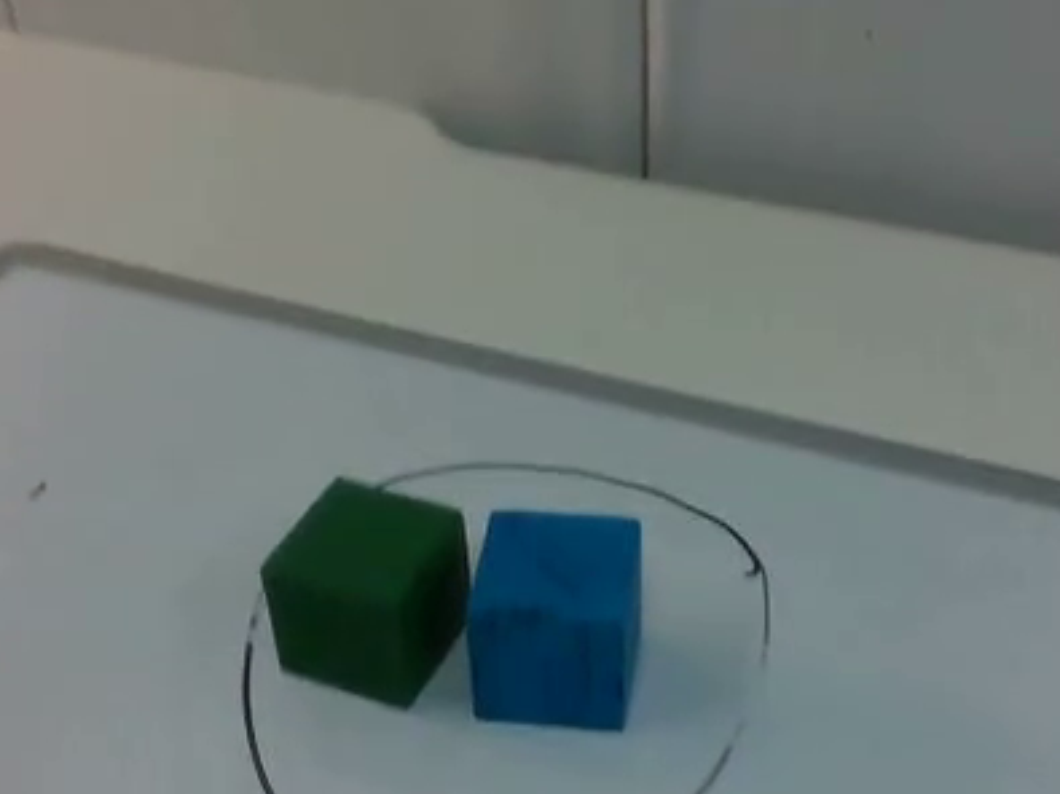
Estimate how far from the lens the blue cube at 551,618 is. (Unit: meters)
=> It's 0.491 meters away.
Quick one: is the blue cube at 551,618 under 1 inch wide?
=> Nope.
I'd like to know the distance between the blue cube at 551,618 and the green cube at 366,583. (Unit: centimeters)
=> Just about 6.1 centimeters.
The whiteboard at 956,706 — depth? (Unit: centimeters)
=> Somewhere near 52.7 centimeters.
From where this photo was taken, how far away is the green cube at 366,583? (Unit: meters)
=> Somewhere near 0.507 meters.
